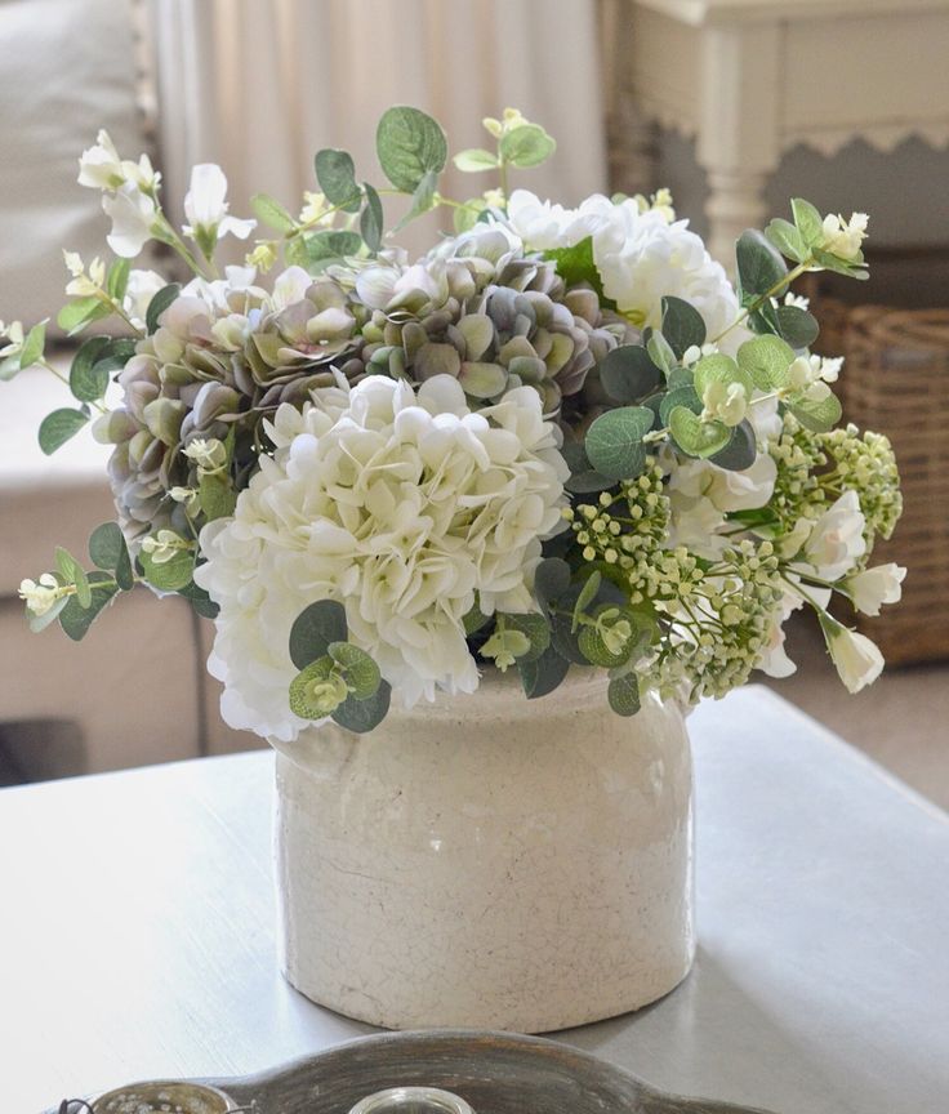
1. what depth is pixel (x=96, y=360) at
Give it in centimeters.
Its depth is about 122.0 cm.
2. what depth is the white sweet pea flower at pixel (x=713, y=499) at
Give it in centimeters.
Its depth is about 112.0 cm.
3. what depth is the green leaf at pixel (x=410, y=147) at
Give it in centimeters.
Its depth is about 119.6 cm.
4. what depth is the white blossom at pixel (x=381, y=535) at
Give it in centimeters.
Its depth is about 104.8 cm.
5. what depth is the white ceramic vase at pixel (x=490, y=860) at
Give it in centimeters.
Its depth is about 116.1 cm.
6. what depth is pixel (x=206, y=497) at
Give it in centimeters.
Its depth is about 110.8 cm.
